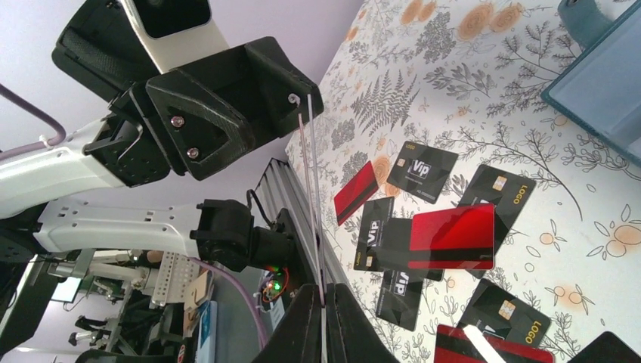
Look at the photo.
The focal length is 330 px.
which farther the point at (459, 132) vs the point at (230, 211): the point at (230, 211)
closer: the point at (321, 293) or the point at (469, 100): the point at (321, 293)
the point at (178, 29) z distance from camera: 0.194 meters
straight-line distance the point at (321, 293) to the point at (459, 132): 0.274 meters
